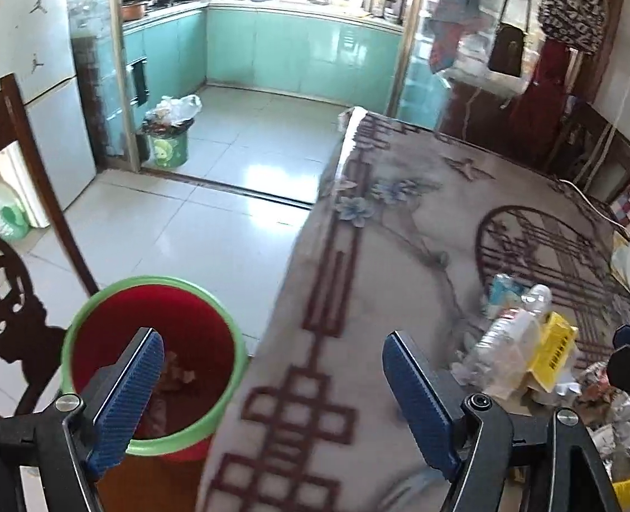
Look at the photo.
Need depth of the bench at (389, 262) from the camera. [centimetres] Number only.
43.1
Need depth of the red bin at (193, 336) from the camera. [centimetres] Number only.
48.3
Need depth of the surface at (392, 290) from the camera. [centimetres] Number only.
40.1
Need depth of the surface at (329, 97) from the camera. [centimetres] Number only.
259.6
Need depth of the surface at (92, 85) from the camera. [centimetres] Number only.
132.3
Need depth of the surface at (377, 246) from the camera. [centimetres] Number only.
44.6
